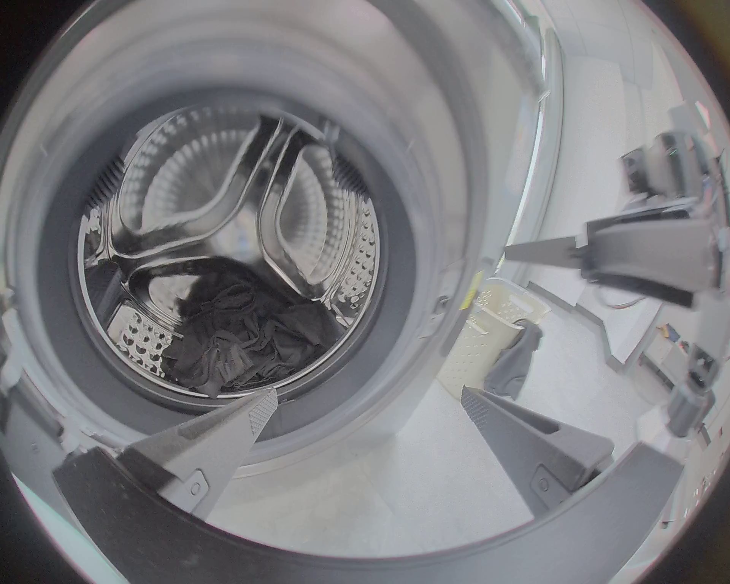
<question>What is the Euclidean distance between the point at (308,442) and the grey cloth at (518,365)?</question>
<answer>They're about 50.1 centimeters apart.</answer>
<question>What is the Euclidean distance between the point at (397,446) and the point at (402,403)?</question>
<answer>They're about 24.7 centimeters apart.</answer>
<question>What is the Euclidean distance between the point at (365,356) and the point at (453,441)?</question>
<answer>They're about 51.6 centimeters apart.</answer>
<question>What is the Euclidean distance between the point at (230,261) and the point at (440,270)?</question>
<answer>They're about 34.7 centimeters apart.</answer>
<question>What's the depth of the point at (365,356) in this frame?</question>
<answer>23.9 centimeters.</answer>
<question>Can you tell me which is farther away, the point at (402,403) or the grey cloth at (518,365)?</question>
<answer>It's the grey cloth at (518,365).</answer>
